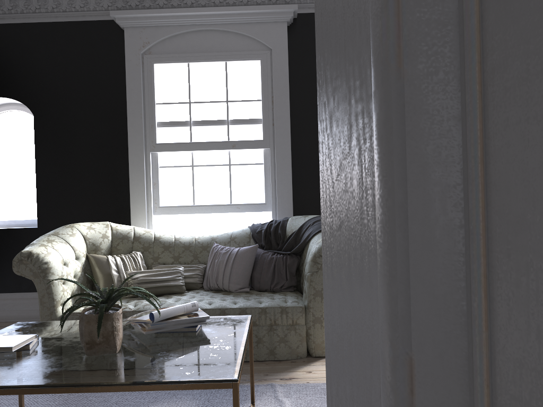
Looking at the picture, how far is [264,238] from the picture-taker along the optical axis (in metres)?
4.66

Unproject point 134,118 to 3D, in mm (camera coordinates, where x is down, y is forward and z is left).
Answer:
(-1063, 5318, 1551)

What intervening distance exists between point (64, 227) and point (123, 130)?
59.7 inches

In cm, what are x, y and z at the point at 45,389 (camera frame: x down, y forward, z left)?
(68, 180, 87)

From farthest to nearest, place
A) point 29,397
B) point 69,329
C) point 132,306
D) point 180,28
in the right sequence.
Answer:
1. point 180,28
2. point 132,306
3. point 29,397
4. point 69,329

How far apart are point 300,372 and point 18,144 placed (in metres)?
4.55

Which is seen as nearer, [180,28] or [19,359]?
[19,359]

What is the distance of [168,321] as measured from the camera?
96.8 inches

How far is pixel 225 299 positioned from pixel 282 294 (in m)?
0.51

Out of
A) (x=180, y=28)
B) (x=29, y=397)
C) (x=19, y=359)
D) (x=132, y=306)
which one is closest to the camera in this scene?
(x=19, y=359)

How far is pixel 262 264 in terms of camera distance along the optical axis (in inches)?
174

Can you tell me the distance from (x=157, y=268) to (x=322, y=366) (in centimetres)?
194

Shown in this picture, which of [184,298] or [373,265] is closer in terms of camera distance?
[373,265]

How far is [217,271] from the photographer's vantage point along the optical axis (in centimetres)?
442

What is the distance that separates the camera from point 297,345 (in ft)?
12.4

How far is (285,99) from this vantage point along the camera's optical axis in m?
5.30

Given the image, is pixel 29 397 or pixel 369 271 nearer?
pixel 369 271

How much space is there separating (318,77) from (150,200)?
527 cm

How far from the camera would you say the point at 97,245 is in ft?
14.9

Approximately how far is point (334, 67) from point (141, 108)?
539 centimetres

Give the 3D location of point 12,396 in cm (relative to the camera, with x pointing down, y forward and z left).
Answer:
(124, 316, 174)

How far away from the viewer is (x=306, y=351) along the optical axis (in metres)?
3.81

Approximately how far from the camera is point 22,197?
5815mm
